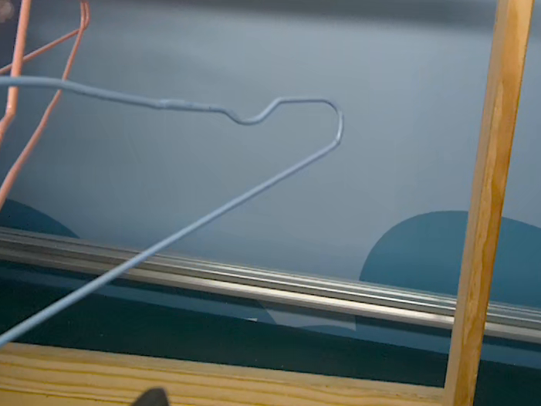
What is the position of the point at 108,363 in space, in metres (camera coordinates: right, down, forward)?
(-0.169, 0.162, 0.674)

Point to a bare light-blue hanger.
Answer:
(187, 107)

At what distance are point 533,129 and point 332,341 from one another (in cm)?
39.0

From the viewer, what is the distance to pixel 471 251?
0.383 meters

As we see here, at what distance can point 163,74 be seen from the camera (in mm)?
730

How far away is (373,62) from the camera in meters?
0.620

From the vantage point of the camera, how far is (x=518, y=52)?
12.38 inches

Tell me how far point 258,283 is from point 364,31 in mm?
348

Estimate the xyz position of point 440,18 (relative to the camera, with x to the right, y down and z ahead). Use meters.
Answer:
(0.202, -0.205, 0.572)

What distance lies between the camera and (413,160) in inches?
25.36

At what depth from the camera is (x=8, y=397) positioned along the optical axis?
2.288 ft

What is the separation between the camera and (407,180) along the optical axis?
0.656 m

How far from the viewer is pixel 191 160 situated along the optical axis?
2.495ft
